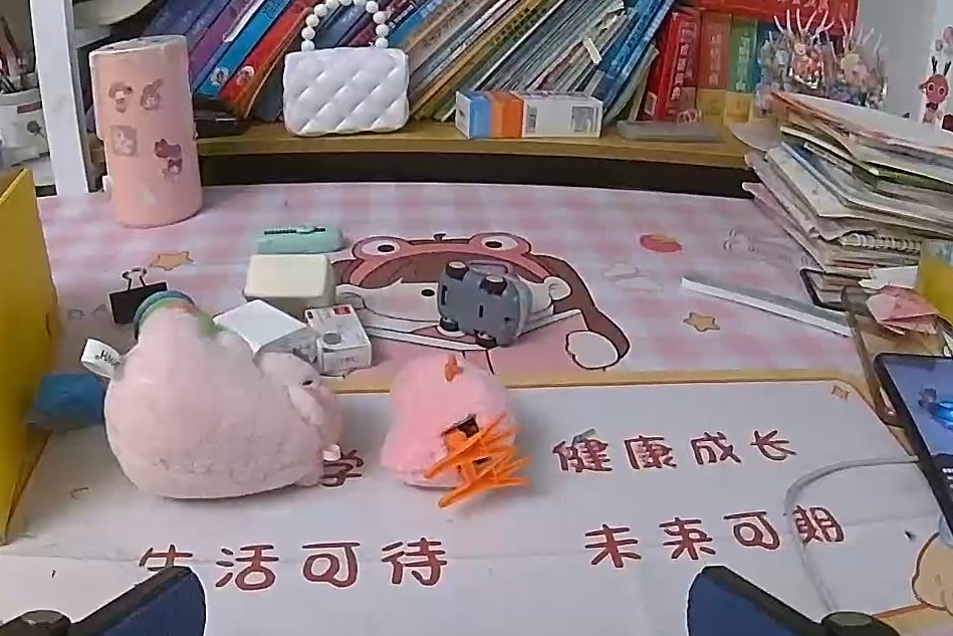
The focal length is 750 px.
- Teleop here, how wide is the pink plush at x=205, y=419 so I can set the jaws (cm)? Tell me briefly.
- The pink plush at x=205, y=419 is approximately 7.3 centimetres in width.
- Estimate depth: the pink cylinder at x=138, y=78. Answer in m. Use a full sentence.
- The camera sees the pink cylinder at x=138, y=78 at a depth of 0.563 metres.
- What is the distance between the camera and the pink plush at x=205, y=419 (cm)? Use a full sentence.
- The distance from the camera to the pink plush at x=205, y=419 is 31.5 centimetres.
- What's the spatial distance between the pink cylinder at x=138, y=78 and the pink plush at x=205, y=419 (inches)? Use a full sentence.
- Measured in 3D, the distance from the pink cylinder at x=138, y=78 to the pink plush at x=205, y=419 is 15.9 inches.
